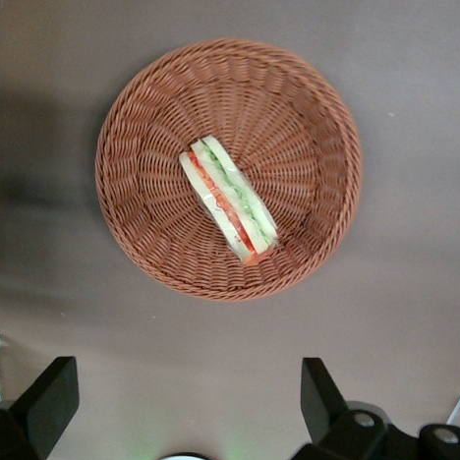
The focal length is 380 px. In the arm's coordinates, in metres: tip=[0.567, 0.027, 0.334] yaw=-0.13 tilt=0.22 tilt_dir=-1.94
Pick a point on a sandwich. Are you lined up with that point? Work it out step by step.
Sandwich: at (229, 200)
Spot straight below the gripper: (219, 201)
Error right in the image: about 0.010 m
Error up in the image: about 0.001 m
Image right, in the arm's axes = (cos(yaw), sin(yaw)) = (cos(-0.13), sin(-0.13)) = (0.992, -0.130)
Image up, in the arm's axes = (-sin(yaw), cos(yaw)) = (0.130, 0.992)
Move = error right * image right + error up * image up = 0.010 * (0.992, -0.130) + 0.001 * (0.130, 0.992) = (0.010, 0.000) m
Target = tip + move = (0.567, 0.027) + (0.010, 0.000) = (0.577, 0.027) m
Length of the move = sqrt(0.010^2 + 0.000^2) = 0.010 m
Lined up (within 0.02 m)? 0.010 < 0.02, so yes
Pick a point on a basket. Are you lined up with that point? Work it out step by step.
Basket: at (140, 236)
Spot straight below the gripper: (219, 201)
Error right in the image: about -0.102 m
Error up in the image: about -0.060 m
Image right, in the arm's axes = (cos(yaw), sin(yaw)) = (cos(-0.13), sin(-0.13)) = (0.992, -0.130)
Image up, in the arm's axes = (-sin(yaw), cos(yaw)) = (0.130, 0.992)
Move = error right * image right + error up * image up = -0.102 * (0.992, -0.130) + (-0.060) * (0.130, 0.992) = (-0.109, -0.046) m
Target = tip + move = (0.567, 0.027) + (-0.109, -0.046) = (0.458, -0.019) m
Length of the move = sqrt((-0.109)^2 + (-0.046)^2) = 0.118 m
Lined up (within 0.02 m)? 0.118 >= 0.02, so no
